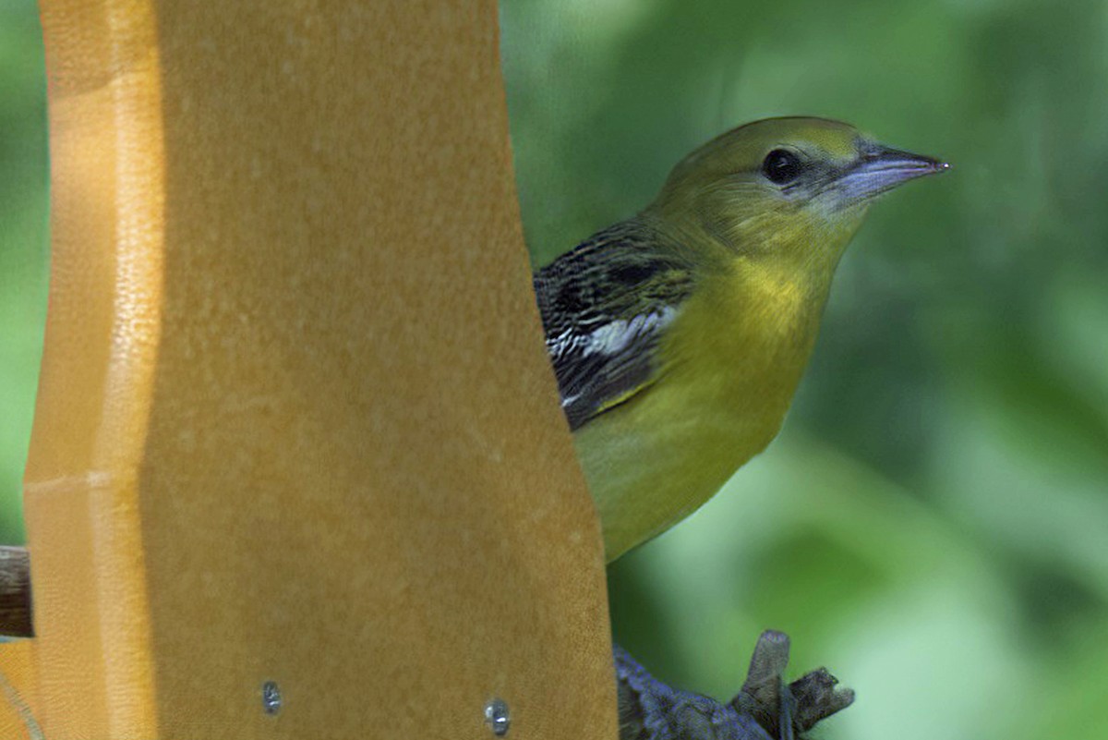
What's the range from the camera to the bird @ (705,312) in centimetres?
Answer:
35.0
